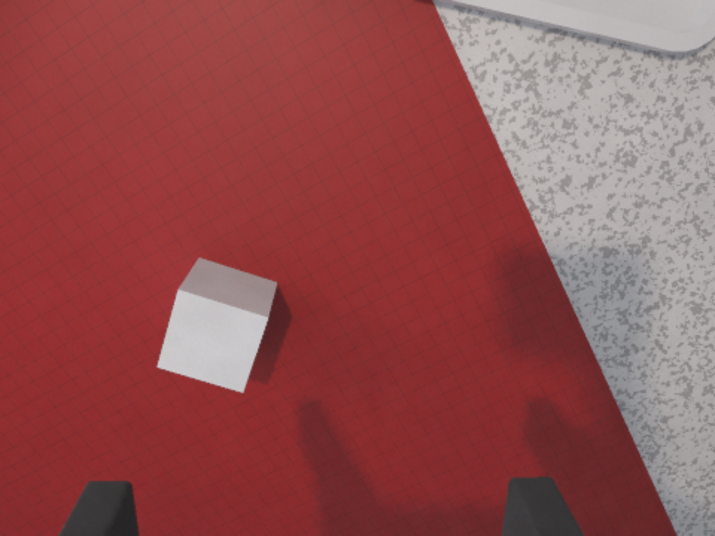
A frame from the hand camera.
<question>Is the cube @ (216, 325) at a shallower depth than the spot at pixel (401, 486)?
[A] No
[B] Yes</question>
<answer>B</answer>
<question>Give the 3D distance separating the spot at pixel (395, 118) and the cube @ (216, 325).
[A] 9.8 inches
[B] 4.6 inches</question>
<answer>B</answer>
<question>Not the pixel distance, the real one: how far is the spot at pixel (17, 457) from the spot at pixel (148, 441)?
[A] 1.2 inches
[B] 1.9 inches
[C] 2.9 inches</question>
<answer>C</answer>
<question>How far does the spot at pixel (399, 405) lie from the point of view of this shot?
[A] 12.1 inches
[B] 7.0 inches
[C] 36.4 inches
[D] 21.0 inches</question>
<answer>A</answer>
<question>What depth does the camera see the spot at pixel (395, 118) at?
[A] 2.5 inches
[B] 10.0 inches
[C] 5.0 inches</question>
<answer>B</answer>
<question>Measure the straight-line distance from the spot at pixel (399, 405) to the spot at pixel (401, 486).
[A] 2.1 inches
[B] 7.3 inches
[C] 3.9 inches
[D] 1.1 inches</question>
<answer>A</answer>
